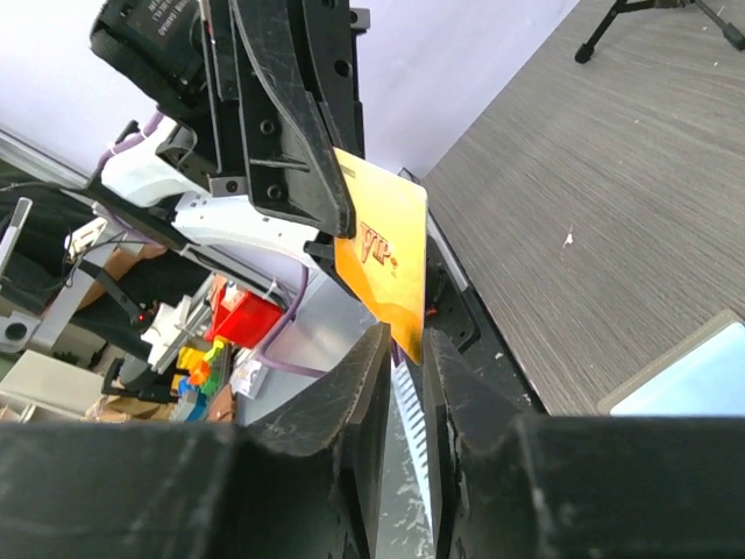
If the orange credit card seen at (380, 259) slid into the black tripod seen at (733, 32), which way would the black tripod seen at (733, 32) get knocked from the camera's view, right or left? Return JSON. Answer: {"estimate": "right"}
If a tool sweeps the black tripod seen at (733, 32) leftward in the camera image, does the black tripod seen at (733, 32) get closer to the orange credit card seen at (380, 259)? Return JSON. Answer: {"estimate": "yes"}
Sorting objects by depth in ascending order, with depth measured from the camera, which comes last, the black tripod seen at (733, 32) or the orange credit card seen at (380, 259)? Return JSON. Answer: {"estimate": "the black tripod"}
